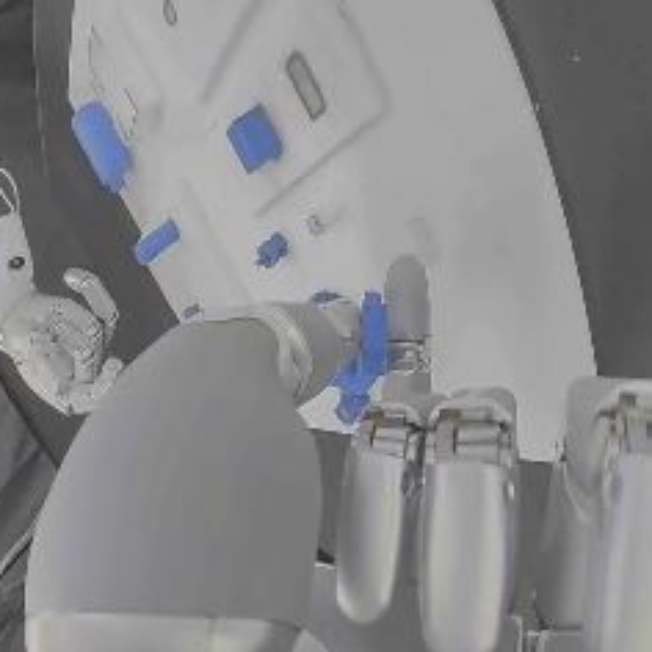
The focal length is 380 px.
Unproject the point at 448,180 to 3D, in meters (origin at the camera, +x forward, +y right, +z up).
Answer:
(0.142, 0.049, 0.047)

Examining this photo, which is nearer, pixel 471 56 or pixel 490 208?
pixel 471 56

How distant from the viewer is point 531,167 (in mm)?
119

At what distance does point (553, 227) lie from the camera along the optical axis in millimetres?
124

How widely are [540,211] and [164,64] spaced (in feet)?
0.766

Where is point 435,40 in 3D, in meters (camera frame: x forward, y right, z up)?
(0.117, 0.039, 0.082)

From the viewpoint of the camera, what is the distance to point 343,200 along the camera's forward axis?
18.2 centimetres

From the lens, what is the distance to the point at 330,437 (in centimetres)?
32.8

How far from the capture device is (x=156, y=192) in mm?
315

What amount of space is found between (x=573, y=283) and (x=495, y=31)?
80mm

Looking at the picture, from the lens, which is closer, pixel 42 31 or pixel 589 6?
pixel 589 6

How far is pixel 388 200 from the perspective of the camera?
0.166m

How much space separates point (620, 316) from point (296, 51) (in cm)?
15.9

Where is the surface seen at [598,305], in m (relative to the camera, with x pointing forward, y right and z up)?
(0.128, 0.110, 0.008)

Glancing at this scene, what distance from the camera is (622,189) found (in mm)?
103

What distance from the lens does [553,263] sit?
0.427ft

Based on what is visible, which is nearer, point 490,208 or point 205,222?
point 490,208

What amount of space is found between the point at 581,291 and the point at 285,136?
143 millimetres

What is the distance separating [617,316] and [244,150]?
0.174 m

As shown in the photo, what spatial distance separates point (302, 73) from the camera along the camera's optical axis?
14.8cm

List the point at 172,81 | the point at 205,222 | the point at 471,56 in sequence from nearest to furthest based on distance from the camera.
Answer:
1. the point at 471,56
2. the point at 172,81
3. the point at 205,222

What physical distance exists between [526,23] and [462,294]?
9.5 centimetres

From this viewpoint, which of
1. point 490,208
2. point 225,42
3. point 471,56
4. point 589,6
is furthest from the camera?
point 225,42
